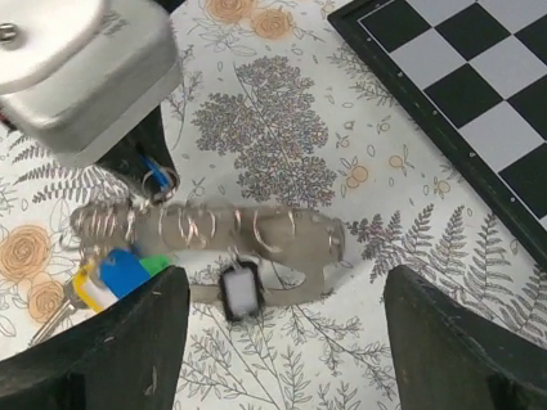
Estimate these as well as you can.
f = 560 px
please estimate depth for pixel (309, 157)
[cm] 36.6 centimetres
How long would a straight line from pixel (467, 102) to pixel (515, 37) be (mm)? 57 millimetres
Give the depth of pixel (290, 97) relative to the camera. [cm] 38.7 centimetres
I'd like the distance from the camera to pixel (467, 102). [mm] 339 millimetres
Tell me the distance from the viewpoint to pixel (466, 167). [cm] 32.4 centimetres
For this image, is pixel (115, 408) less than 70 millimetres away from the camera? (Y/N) N
